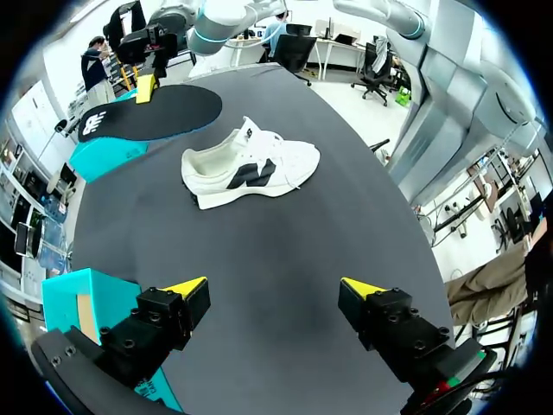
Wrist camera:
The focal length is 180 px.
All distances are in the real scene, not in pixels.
Estimate the distance that separates point 327,322 and point 244,146.
Answer:
33.2 cm
How far away from the viewer does point 332,102 sit?
Answer:
198.6 cm
Distance of point 327,322 from the lens?
Answer:
26.4 cm
Measure the straight-line distance from point 231,242 to point 332,102.
Answer:
237.0 cm
